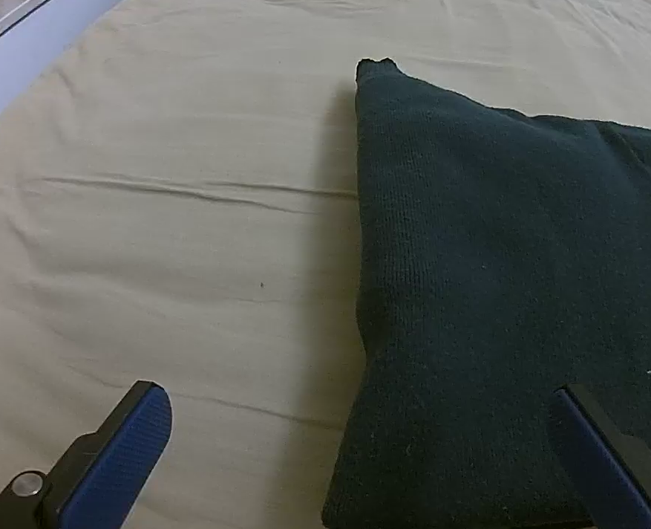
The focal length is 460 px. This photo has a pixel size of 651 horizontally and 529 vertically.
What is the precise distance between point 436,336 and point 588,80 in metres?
0.360

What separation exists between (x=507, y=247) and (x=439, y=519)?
123mm

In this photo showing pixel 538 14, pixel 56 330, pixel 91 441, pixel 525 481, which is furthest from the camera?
pixel 538 14

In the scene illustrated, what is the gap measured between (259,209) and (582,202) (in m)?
0.187

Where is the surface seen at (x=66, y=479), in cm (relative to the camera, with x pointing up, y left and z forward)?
(-3.9, 4.8, 6.8)

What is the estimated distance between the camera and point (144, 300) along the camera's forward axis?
0.793 ft

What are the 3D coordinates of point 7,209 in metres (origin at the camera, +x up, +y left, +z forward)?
(0.042, 0.256, 0.304)

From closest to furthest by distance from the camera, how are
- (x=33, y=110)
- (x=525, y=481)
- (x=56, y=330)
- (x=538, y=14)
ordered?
(x=525, y=481), (x=56, y=330), (x=33, y=110), (x=538, y=14)

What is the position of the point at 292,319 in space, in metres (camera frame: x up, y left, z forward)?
(-0.027, 0.017, 0.229)

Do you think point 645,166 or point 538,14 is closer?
point 645,166

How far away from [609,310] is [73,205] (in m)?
0.338

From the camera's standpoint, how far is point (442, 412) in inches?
6.20

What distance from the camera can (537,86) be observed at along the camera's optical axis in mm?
365

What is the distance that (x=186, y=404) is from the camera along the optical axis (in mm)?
202

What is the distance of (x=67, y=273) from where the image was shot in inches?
10.14

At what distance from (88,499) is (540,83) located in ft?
1.432

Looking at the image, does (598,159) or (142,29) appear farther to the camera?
(142,29)

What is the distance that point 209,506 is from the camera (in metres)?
0.172

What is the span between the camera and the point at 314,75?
1.262 feet

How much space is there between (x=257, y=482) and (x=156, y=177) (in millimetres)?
219

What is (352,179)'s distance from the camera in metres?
0.292

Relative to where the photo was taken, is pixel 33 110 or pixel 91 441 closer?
pixel 91 441

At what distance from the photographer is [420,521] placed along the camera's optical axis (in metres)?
0.139
